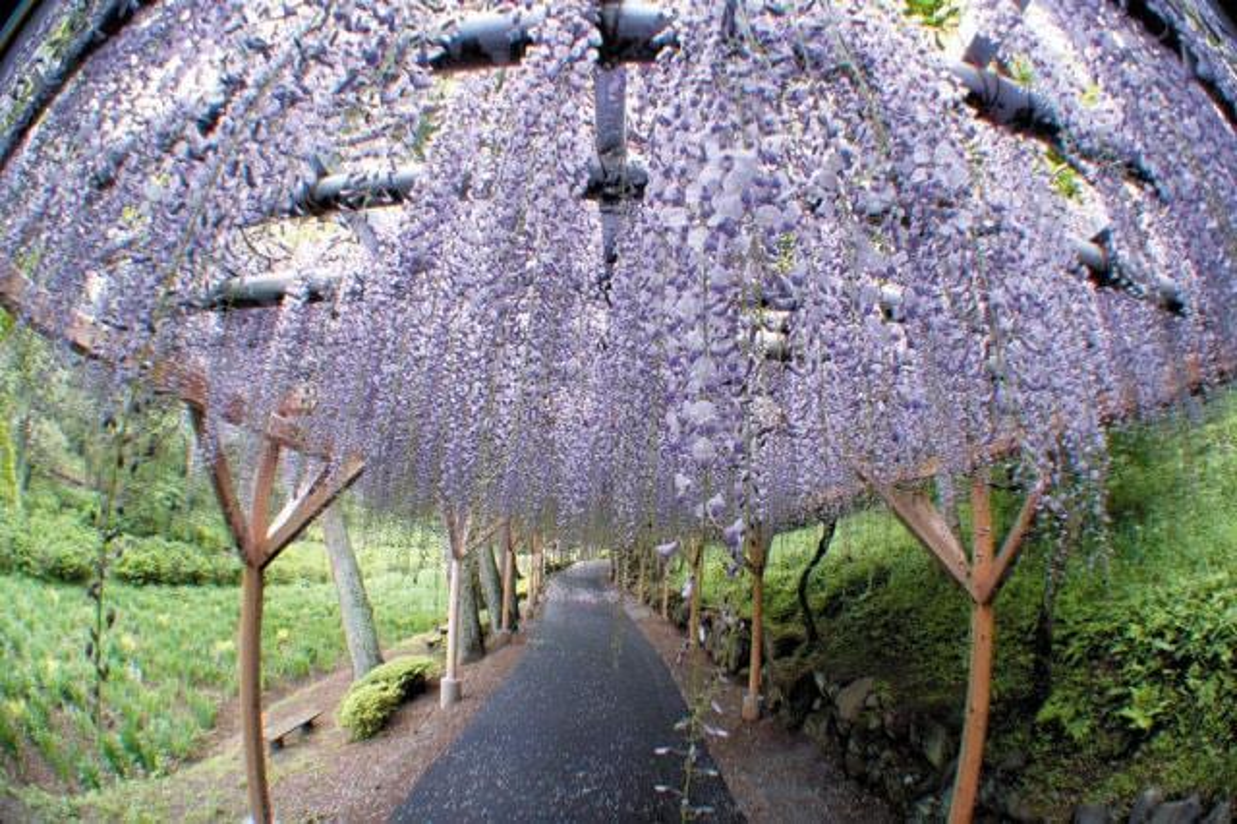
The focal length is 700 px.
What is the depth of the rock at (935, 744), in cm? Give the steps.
Opposite edges: (936, 720), (939, 770)
Actual span ≈ 30.1 cm
Span in the image = √((939 - 936)² + (770 - 720)²) = 50 px
Distance from the camera = focal length · actual span / span in the image = 700 · 30.1 / 50 = 421.4 cm
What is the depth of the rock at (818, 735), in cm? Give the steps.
Opposite edges: (823, 714), (823, 749)
Actual span ≈ 29.2 cm
Span in the image = 749 - 714 = 35 px
Distance from the camera = focal length · actual span / span in the image = 700 · 29.2 / 35 = 584.0 cm
